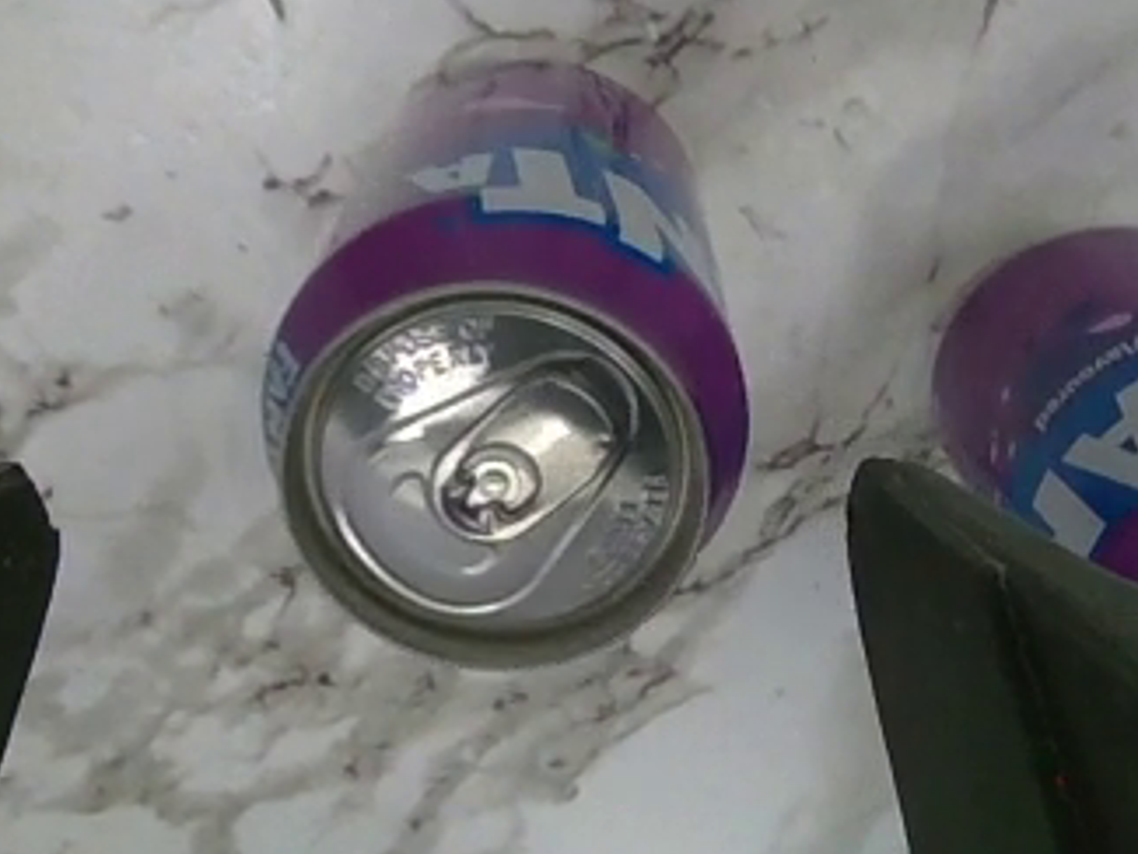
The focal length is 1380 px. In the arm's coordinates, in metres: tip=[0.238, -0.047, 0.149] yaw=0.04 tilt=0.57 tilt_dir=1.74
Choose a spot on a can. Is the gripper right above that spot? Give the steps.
Can: pixel (505, 404)
Where the gripper would land: (466, 421)
Error right in the image ≈ 0.005 m
Error up in the image ≈ 0.003 m
Image right, in the arm's axes = (cos(yaw), sin(yaw)) = (cos(0.04), sin(0.04)) = (0.999, 0.040)
Image up, in the arm's axes = (-sin(yaw), cos(yaw)) = (-0.040, 0.999)
Move = error right × image right + error up × image up = 0.005 × (0.999, 0.040) + 0.003 × (-0.040, 0.999) = (0.005, 0.003) m
Goal = tip + move = (0.238, -0.047) + (0.005, 0.003) = (0.243, -0.044) m
Length of the move = √(0.005² + 0.003²) = 0.006 m
Lined up (within 0.02 m)? 0.006 < 0.02, so yes
